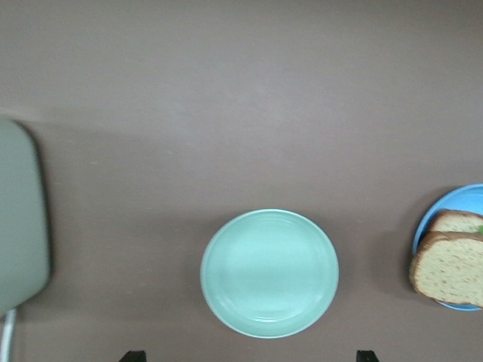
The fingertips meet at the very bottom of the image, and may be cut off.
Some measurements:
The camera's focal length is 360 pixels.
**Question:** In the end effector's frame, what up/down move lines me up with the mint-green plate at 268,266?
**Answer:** 3.5 cm down.

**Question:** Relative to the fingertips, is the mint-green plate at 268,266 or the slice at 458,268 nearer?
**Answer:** The mint-green plate.

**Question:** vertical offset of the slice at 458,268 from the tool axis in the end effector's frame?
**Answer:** 3.1 cm down.

